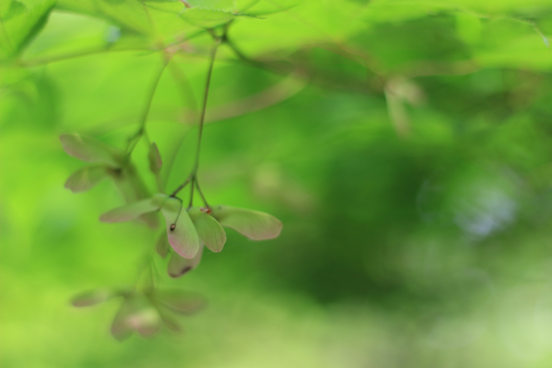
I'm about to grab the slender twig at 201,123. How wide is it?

1 millimeter

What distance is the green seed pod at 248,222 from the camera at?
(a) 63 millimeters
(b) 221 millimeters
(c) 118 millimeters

(c) 118 millimeters

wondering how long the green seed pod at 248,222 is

17 millimeters

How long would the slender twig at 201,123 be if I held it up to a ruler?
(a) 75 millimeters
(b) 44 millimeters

(b) 44 millimeters

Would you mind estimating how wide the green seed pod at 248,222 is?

6 millimeters

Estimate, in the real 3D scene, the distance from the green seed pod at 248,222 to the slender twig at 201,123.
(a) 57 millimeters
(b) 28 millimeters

(b) 28 millimeters

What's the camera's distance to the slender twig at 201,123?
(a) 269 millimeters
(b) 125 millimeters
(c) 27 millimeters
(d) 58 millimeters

(b) 125 millimeters

